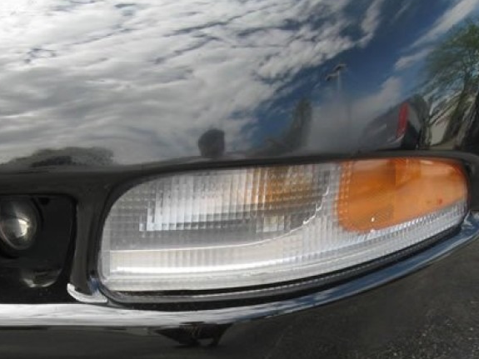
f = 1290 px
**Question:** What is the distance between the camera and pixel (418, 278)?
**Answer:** 1.24 metres

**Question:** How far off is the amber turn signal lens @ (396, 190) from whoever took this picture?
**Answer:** 1.21 metres

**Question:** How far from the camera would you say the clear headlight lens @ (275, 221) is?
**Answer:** 1.20 metres

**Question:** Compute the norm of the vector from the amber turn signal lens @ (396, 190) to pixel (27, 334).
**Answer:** 0.37 metres

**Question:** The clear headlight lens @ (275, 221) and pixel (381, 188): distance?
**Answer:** 0.10 metres

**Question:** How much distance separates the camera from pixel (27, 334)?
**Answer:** 1.22 metres

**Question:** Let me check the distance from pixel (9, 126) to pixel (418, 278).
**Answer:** 0.42 metres

